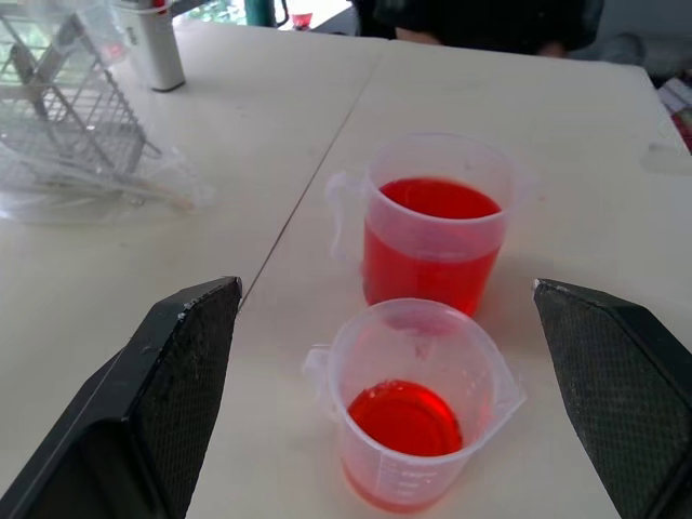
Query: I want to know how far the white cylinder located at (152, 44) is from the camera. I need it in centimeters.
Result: About 50.8 cm from the camera.
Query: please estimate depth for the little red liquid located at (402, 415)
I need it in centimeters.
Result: Maybe 23.2 cm.
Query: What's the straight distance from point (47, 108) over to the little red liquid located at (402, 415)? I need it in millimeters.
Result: Looks like 316 mm.
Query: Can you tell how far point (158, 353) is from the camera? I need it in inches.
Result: That's 2.5 in.
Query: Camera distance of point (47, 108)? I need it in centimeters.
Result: It's 29.6 cm away.
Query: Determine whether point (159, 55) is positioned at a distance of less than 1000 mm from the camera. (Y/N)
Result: Y.
